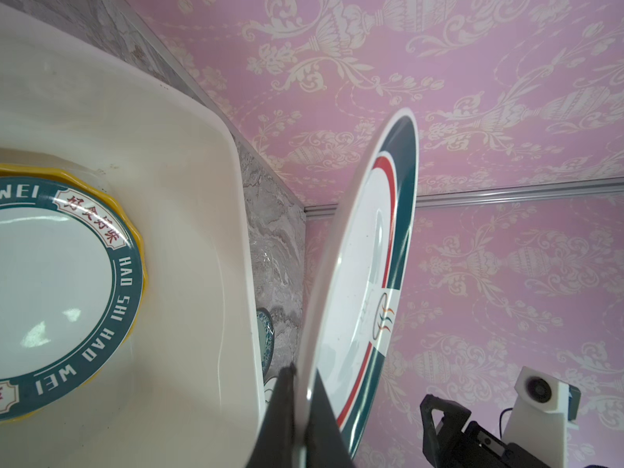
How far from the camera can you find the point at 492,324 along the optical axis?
0.770m

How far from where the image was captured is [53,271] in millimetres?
230

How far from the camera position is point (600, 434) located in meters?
0.650

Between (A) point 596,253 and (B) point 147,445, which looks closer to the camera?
(B) point 147,445

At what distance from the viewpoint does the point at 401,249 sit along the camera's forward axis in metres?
0.217

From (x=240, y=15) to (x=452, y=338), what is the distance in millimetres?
884

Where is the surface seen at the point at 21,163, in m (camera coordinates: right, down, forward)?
(-0.246, -0.056, 0.210)

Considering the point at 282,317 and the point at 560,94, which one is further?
the point at 282,317

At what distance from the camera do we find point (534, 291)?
759 mm

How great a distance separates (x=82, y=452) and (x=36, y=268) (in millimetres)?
197

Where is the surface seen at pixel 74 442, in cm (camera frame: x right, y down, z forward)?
(-24.7, 20.3, 26.5)

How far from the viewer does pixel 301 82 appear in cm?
49.3

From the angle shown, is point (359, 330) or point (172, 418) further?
point (172, 418)

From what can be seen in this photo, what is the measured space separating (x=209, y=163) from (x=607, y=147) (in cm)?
88.8

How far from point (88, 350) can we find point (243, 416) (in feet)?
0.546

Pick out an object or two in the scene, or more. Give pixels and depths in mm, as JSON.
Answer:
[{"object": "yellow scalloped plate", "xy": [144, 265], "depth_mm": 302}]

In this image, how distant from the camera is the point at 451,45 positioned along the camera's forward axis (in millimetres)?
427

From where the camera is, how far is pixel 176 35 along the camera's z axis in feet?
1.358
